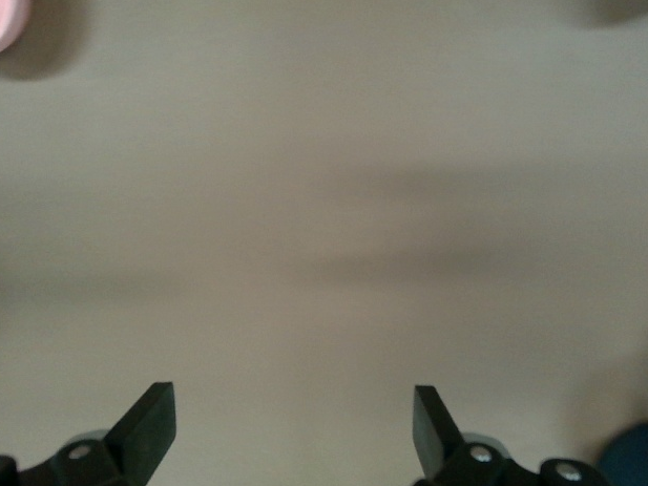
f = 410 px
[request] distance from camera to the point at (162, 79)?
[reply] 37.7 centimeters
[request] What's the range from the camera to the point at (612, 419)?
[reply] 54.4 centimeters
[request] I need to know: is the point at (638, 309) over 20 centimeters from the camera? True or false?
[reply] true
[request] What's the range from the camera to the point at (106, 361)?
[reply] 46.1 centimeters
